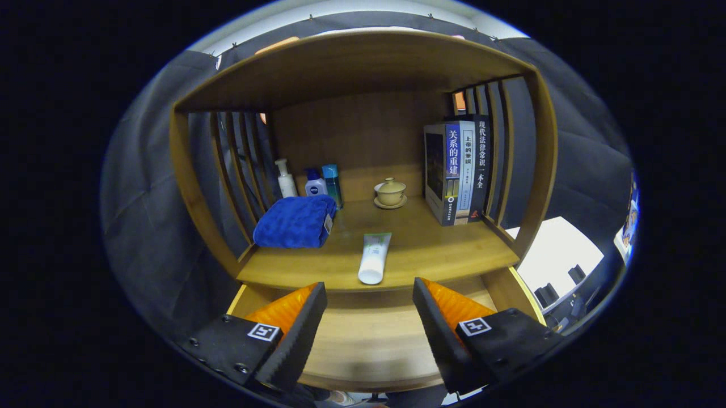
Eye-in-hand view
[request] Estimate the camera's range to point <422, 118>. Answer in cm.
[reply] 48.1 centimeters
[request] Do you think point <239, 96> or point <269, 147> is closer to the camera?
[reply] Point <239, 96>
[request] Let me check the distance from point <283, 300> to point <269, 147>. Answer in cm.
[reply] 52.6 centimeters
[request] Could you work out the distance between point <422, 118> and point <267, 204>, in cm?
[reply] 53.9 centimeters
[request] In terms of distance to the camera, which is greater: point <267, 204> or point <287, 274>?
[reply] Point <267, 204>
